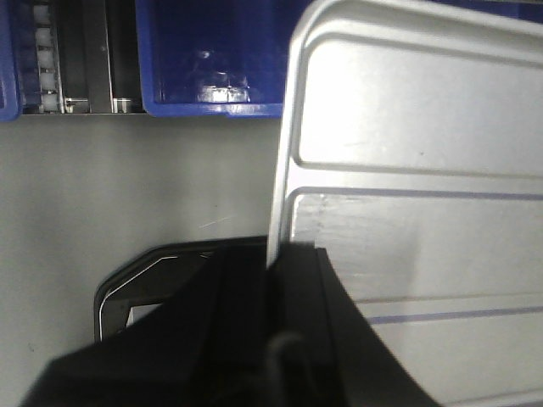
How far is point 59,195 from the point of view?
3.165 feet

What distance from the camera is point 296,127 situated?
13.3 cm

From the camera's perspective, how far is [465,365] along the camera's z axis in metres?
0.19

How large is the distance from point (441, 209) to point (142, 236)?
937 mm

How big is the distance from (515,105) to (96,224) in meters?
0.99

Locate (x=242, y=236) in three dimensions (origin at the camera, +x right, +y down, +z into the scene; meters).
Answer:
(-0.048, 0.125, 1.029)

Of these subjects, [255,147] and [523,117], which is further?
[255,147]

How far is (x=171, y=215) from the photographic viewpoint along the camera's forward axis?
1000 mm

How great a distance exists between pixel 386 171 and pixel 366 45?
0.04 metres

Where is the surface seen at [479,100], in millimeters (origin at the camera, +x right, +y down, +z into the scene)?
(73, -29, 142)

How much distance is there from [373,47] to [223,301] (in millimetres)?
89

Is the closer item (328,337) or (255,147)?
(328,337)

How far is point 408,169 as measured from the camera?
140mm

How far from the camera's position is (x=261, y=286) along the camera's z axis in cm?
10.1

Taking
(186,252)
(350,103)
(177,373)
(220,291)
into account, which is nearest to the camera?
(177,373)

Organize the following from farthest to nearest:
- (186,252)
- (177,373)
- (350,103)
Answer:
(186,252), (350,103), (177,373)

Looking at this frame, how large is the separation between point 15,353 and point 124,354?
3.802 ft

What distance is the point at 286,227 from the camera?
0.450 ft

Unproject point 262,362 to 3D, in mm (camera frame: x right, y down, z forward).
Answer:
(0, 33, 78)

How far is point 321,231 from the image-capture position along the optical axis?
0.14 m

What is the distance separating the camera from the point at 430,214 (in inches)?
5.89

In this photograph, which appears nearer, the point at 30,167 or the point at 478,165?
the point at 478,165
